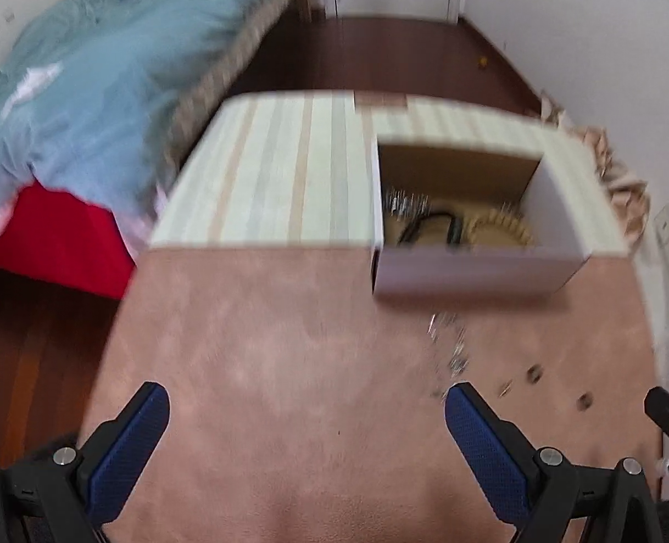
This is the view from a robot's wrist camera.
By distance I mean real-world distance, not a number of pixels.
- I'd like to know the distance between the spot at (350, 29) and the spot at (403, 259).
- 2.082 m
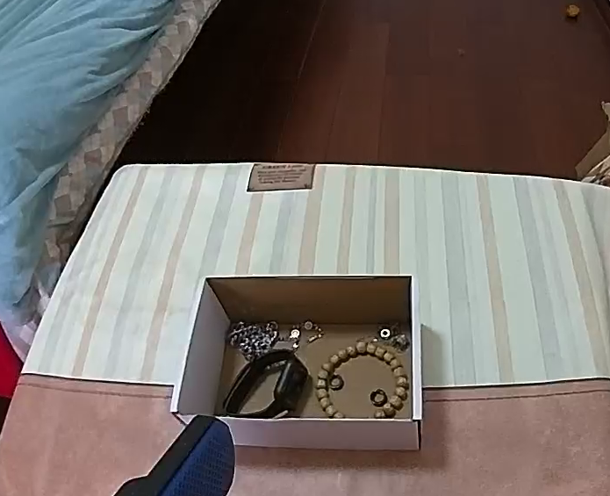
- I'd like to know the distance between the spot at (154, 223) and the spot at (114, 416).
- 0.226 m
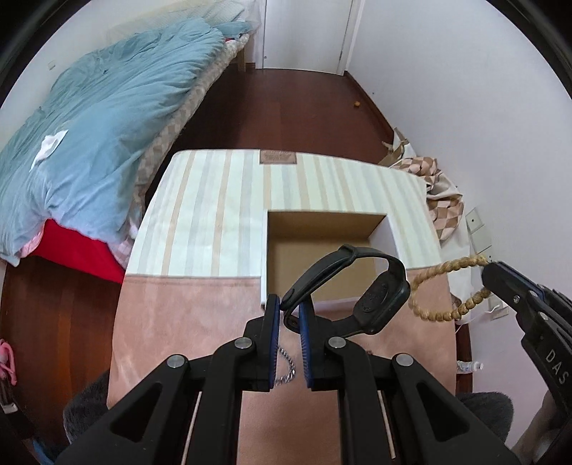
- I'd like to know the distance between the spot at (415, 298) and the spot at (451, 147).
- 0.860 m
